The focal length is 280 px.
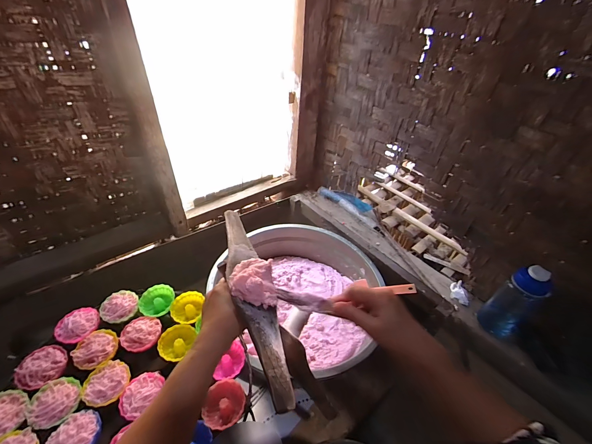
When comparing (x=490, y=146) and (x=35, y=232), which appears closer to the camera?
(x=490, y=146)

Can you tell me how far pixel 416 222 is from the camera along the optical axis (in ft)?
2.98

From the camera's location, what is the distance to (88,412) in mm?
387

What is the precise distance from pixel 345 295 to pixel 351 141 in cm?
64.9

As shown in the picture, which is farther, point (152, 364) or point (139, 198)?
point (139, 198)

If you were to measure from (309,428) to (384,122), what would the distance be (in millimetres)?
770

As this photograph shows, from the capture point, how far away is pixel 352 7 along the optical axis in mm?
711

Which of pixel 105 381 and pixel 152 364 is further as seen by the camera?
pixel 152 364

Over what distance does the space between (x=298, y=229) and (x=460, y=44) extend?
56.7 centimetres

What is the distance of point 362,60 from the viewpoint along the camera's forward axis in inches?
29.50

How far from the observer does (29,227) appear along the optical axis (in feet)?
2.21

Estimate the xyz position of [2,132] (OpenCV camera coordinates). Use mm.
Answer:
(-584, -177, 557)

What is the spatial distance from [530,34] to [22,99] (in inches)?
37.30

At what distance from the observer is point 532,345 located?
0.62 meters

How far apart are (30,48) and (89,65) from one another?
0.09m

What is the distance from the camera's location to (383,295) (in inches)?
14.03

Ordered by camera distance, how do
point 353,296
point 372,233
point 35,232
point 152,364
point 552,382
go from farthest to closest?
point 372,233
point 35,232
point 552,382
point 152,364
point 353,296

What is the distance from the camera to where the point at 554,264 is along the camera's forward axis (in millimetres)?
591

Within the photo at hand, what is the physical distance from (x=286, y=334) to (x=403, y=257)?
0.54 meters

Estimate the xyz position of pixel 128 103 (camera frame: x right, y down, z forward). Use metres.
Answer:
(-0.359, -0.254, 0.600)

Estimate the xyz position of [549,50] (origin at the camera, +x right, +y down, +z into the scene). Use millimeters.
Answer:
(429, -291, 474)

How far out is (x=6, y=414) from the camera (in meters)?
0.38

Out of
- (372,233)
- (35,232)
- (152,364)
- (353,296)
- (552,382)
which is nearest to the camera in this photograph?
(353,296)
